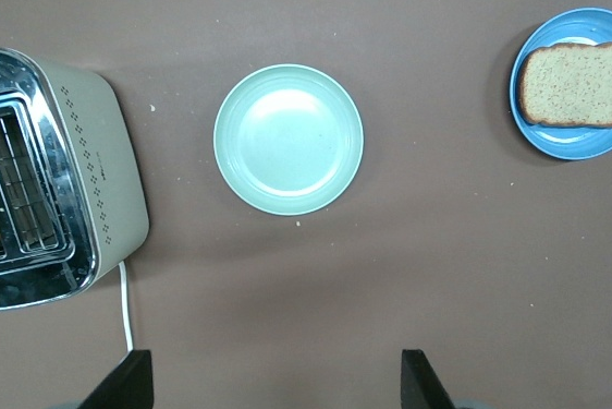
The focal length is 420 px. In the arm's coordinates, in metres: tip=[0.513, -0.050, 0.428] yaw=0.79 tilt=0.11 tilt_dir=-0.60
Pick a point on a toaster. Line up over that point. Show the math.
Toaster: pixel (41, 122)
Spot straight below the gripper: (291, 183)
Error right in the picture ≈ -0.229 m
Error up in the picture ≈ 0.092 m
Picture right, in the arm's axes = (cos(yaw), sin(yaw)) = (cos(0.79), sin(0.79)) = (0.704, 0.710)
Picture up, in the arm's axes = (-sin(yaw), cos(yaw)) = (-0.710, 0.704)
Move = error right × picture right + error up × picture up = -0.229 × (0.704, 0.710) + 0.092 × (-0.710, 0.704) = (-0.227, -0.098) m
New position = tip + move = (0.513, -0.050) + (-0.227, -0.098) = (0.286, -0.148) m
Distance to move = √((-0.227)² + (-0.098)²) = 0.247 m
Lined up to begin with (within 0.02 m)? 0.247 ≥ 0.02, so no
